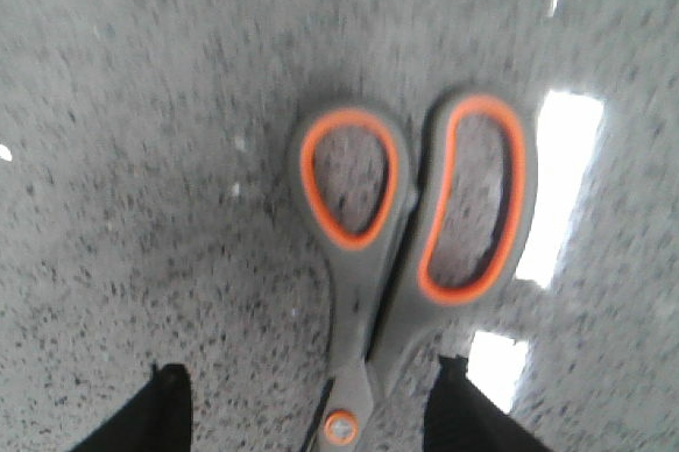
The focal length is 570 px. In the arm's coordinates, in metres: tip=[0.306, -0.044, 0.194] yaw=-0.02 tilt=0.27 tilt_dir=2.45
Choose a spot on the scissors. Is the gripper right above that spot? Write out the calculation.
Scissors: pixel (389, 302)
Going straight down, the gripper lands at: (353, 303)
Gap right in the picture ≈ 0.011 m
Gap up in the picture ≈ 0.001 m
Picture right, in the arm's axes = (cos(yaw), sin(yaw)) = (cos(-0.02), sin(-0.02)) = (1.000, -0.020)
Picture up, in the arm's axes = (-sin(yaw), cos(yaw)) = (0.020, 1.000)
Move = gap right × picture right + gap up × picture up = 0.011 × (1.000, -0.020) + 0.001 × (0.020, 1.000) = (0.011, 0.001) m
New position = tip + move = (0.306, -0.044) + (0.011, 0.001) = (0.317, -0.043) m
Length of the move = √(0.011² + 0.001²) = 0.011 m
Lined up (within 0.02 m)? 0.011 < 0.02, so yes
